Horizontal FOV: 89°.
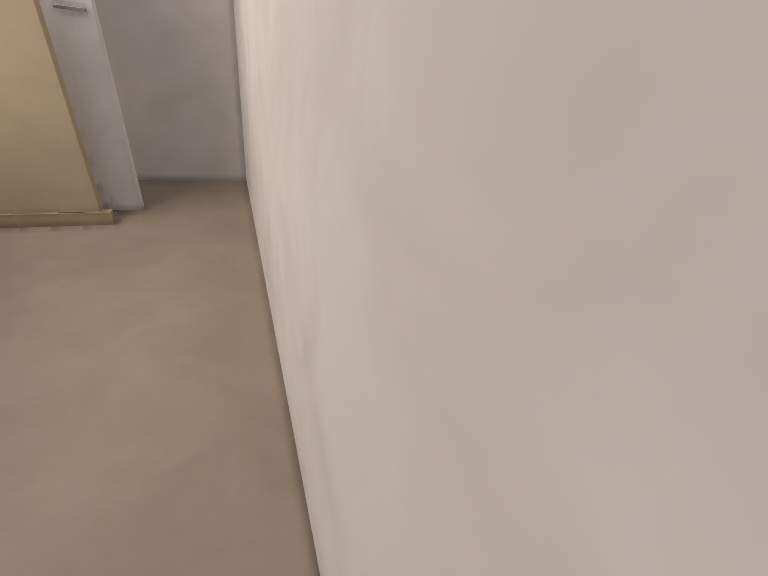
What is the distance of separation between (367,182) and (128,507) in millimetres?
1240

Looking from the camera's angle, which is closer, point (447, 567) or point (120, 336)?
point (447, 567)

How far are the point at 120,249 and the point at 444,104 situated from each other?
2.339 m

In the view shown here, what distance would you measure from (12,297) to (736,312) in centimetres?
233.1

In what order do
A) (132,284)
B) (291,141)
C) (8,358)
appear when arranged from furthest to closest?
(132,284)
(8,358)
(291,141)

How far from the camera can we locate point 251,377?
4.990 ft

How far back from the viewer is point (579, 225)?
0.154 meters

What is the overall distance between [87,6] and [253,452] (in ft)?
7.093

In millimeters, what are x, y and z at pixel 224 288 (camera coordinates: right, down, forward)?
(-793, 2, 1934)

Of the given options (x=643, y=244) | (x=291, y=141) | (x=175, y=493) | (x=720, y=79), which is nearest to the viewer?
(x=720, y=79)

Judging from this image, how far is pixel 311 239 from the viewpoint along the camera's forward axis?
0.694 meters

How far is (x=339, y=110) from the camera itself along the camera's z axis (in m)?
0.452

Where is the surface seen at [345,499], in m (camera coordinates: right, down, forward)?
(-0.062, 0.343, 0.630)

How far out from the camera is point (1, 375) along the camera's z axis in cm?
138.0

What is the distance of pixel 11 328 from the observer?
1554 millimetres

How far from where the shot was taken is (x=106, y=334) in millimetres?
1595

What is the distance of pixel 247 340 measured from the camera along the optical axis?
1.675 metres

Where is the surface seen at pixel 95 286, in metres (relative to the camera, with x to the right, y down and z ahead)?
(-1.348, -0.007, 1.818)

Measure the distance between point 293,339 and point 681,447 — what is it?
1035 mm

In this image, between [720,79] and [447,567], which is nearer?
[720,79]

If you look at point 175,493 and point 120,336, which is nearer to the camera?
point 175,493

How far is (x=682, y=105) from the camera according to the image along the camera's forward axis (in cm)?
11.5

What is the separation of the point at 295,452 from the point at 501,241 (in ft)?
4.231
